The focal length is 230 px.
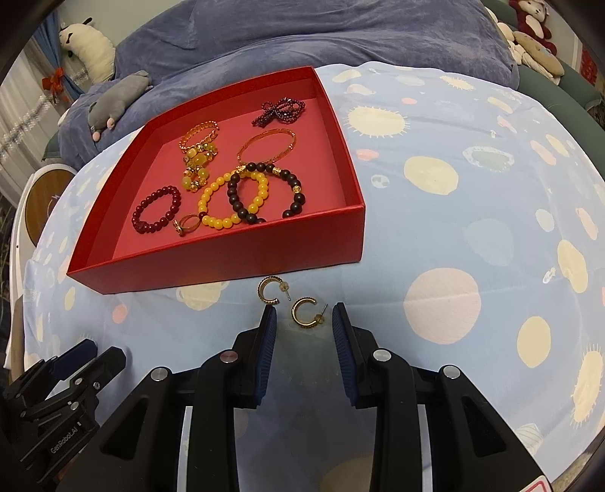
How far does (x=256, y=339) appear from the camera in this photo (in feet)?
0.287

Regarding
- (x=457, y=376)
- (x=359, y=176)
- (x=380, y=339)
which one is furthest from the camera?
(x=359, y=176)

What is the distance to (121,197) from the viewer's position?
0.202 meters

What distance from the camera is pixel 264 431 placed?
0.329 feet

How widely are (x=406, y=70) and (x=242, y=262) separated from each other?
16.07 inches

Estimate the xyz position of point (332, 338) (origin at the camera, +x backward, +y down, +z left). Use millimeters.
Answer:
(-120, 45, -15)

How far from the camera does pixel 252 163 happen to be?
0.593ft

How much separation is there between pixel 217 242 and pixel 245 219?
53mm

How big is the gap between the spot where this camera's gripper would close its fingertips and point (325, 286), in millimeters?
22

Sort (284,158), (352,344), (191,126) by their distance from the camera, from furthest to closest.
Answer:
(191,126) > (284,158) > (352,344)

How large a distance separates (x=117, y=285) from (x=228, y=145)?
0.181m

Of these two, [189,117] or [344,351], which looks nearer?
[344,351]

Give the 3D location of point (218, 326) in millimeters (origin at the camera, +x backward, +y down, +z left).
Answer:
(-135, 45, 53)

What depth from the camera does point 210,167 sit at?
21.6cm

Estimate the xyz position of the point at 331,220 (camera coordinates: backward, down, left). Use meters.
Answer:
(-0.100, -0.015, -0.012)

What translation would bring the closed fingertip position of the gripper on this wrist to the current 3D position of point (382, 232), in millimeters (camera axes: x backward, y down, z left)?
(-15, -50, -49)

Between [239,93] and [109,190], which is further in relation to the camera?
[239,93]

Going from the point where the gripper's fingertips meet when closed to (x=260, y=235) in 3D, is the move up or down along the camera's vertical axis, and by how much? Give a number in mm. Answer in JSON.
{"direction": "up", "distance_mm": 45}

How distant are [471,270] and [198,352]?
0.179 m

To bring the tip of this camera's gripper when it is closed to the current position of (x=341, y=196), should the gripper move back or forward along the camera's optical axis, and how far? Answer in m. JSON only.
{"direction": "forward", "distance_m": 0.034}

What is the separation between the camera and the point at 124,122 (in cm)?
68.9

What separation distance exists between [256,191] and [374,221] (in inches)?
3.77

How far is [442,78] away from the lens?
257 mm

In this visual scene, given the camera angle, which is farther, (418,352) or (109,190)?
(109,190)

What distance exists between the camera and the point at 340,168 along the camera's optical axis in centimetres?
15.9

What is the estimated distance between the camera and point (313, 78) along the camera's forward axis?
218mm

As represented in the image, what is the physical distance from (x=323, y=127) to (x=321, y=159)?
0.055 meters
